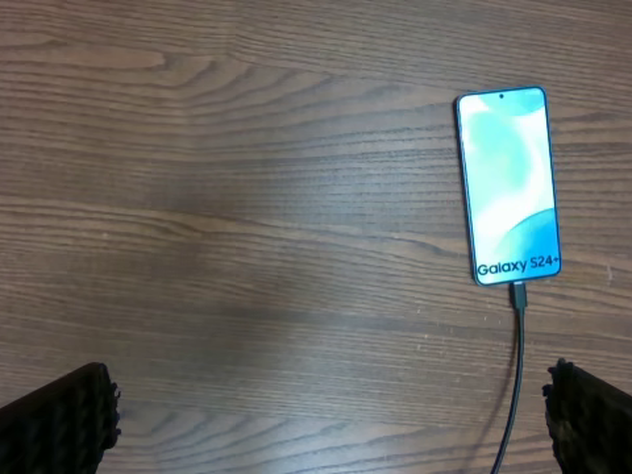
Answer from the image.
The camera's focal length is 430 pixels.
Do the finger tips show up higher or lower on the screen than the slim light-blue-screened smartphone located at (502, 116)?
The finger tips are lower in the image.

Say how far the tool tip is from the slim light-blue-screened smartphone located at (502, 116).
The Euclidean distance from the gripper fingertips to the slim light-blue-screened smartphone is 318 millimeters.

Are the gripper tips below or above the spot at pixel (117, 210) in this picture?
In the picture, the gripper tips are below the spot at pixel (117, 210).

